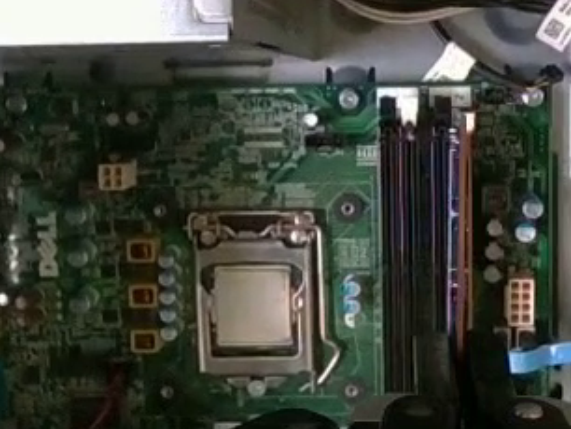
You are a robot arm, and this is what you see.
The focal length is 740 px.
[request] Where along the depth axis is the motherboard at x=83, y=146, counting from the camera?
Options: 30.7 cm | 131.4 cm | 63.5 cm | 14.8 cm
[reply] 30.7 cm
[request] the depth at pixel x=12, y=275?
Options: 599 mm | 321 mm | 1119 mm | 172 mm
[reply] 321 mm
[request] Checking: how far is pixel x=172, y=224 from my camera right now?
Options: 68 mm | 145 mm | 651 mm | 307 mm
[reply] 307 mm
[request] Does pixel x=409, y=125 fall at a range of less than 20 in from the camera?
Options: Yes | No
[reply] Yes
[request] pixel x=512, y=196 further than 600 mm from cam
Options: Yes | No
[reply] No
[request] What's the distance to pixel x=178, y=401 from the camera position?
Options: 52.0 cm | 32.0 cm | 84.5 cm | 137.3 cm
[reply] 32.0 cm
